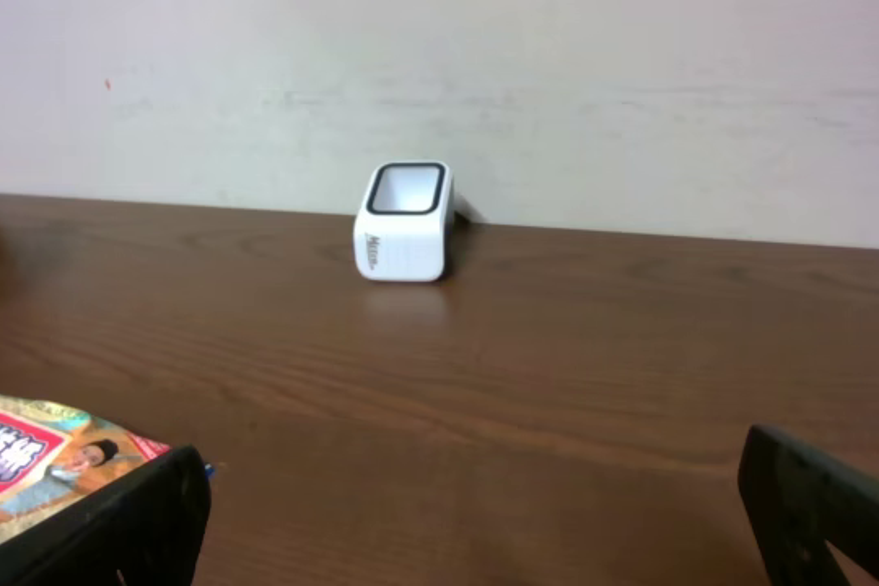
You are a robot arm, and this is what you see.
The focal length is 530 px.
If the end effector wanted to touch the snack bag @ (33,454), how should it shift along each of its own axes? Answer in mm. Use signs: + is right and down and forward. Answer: (-241, 135, 155)
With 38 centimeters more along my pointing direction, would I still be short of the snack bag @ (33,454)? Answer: no
